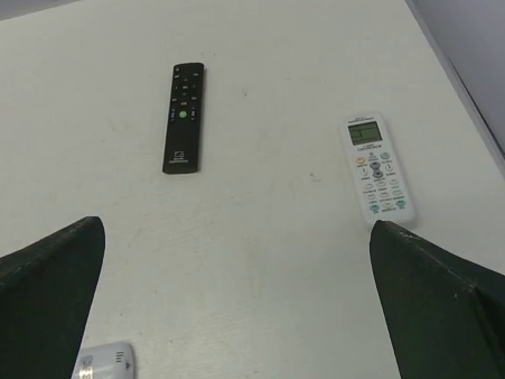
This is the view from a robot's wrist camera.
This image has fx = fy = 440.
**Question:** Provide the 3D position vector of the white remote control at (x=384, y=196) in the camera's frame, axes x right, y down, z forward, in millimetres.
**Answer:** (135, 24, 424)

**Question:** Give the black remote's coordinates in the camera frame, in millimetres, with axes x right, y down, z forward.
**Answer:** (-69, -118, 538)

**Question:** camera frame (x right, y down, z forward): where is the display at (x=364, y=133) relative to the fingertip point, in millimetres?
**Answer:** (128, -59, 310)

